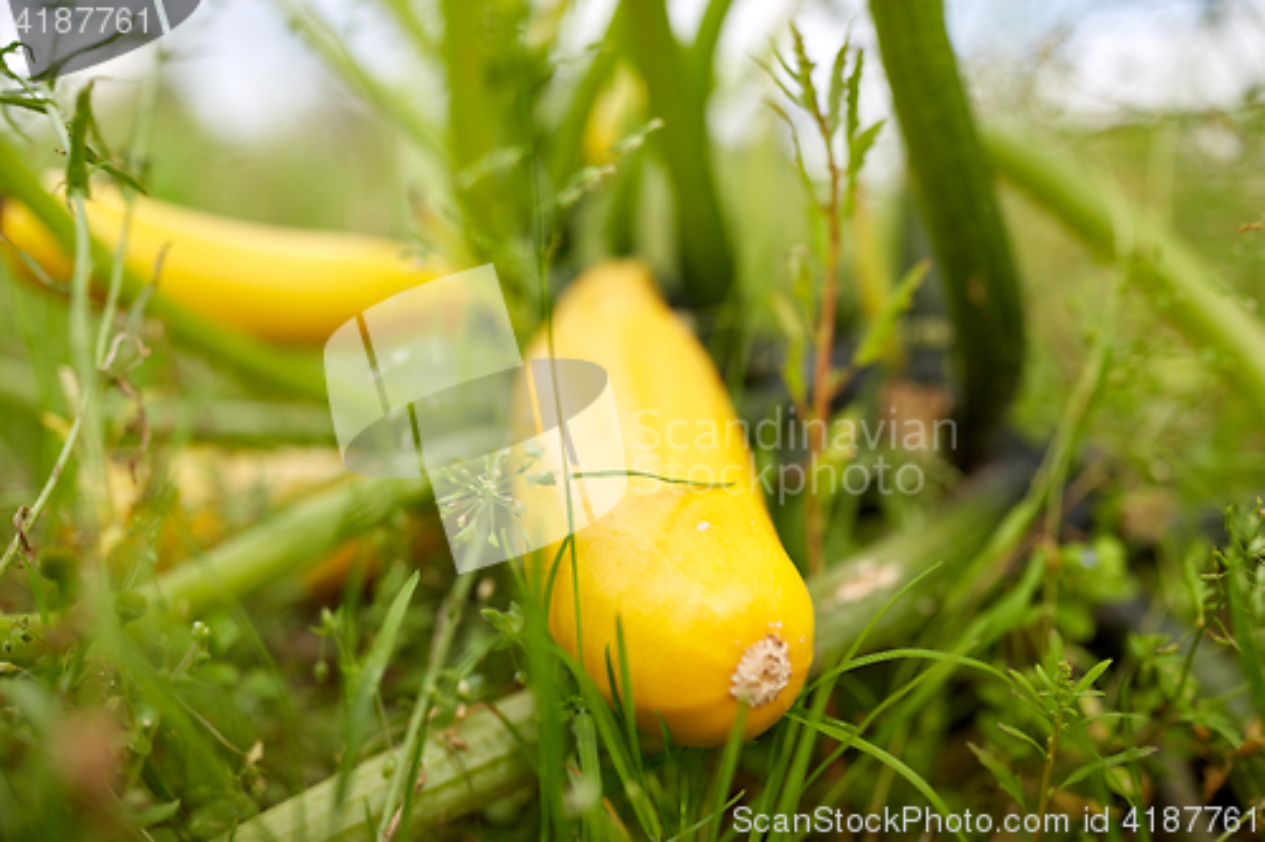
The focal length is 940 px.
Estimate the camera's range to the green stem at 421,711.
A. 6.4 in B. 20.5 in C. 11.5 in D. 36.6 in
C. 11.5 in

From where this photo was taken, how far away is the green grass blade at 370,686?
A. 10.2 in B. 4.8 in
A. 10.2 in

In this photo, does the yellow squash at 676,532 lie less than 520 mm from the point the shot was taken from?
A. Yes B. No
A. Yes

